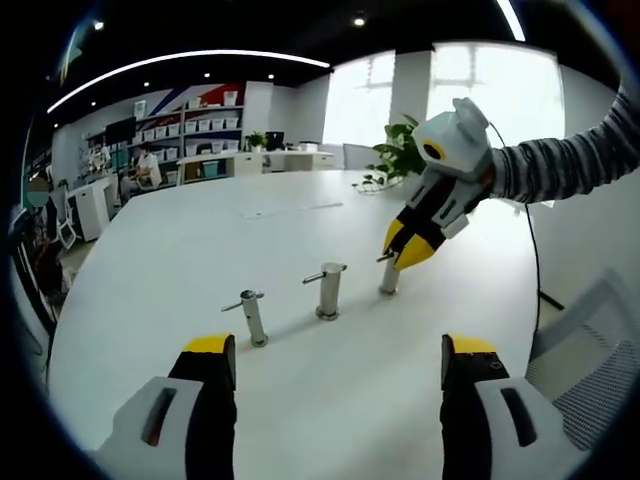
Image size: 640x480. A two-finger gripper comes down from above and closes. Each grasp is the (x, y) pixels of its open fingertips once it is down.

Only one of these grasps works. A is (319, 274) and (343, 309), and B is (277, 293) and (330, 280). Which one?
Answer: A

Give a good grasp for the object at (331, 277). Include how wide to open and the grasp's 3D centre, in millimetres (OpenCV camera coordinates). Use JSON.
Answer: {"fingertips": [[295, 298], [349, 286]], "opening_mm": 61, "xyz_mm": [-10, 50, 216]}

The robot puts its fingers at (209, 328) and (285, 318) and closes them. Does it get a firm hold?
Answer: Yes

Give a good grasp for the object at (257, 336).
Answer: [[218, 322], [275, 321]]

